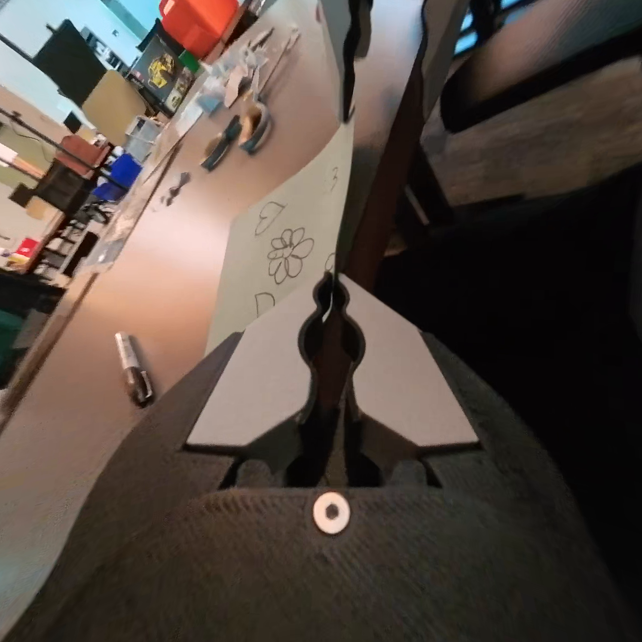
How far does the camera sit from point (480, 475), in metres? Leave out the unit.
0.059

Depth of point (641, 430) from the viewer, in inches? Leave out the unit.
6.2

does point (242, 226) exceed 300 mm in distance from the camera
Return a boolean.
False

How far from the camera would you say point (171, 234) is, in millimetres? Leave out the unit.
394

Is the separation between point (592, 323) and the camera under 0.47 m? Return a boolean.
True

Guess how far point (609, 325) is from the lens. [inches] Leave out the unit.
7.2

